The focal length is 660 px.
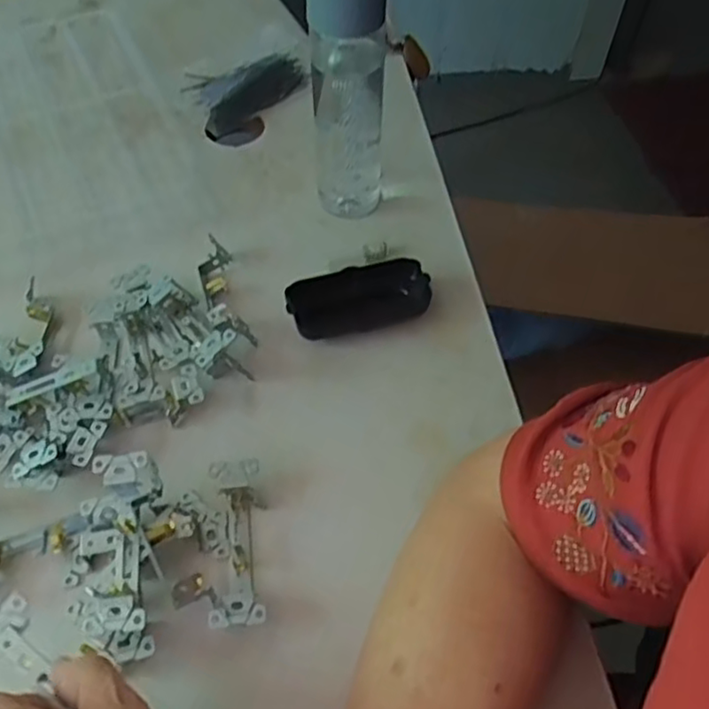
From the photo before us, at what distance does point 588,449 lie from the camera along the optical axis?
0.307 meters

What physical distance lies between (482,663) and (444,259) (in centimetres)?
37.9

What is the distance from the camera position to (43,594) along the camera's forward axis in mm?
399

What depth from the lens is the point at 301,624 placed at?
1.295 ft

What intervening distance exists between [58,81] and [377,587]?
2.044 feet

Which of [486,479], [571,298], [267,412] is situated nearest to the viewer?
[486,479]

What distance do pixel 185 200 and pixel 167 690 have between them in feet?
1.331

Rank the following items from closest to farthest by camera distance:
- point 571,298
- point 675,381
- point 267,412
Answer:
1. point 675,381
2. point 267,412
3. point 571,298

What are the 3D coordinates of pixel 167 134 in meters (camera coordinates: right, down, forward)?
(-0.184, -0.216, 0.654)

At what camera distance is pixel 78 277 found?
1.762ft

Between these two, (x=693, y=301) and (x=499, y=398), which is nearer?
(x=499, y=398)

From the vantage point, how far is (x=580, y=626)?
38.3cm

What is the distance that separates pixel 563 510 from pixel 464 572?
0.061 meters

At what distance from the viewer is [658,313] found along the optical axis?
1413mm

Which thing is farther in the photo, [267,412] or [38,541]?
[267,412]

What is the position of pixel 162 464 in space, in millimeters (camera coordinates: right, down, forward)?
(-133, 76, 452)

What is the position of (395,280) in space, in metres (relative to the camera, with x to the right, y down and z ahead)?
(0.033, -0.060, 0.542)

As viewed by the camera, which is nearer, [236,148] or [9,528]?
[9,528]

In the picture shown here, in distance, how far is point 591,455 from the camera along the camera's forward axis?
0.304 meters

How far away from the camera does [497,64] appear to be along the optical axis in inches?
84.43

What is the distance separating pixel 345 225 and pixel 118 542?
333 millimetres

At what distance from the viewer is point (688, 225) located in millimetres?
1253

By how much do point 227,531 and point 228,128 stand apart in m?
0.428
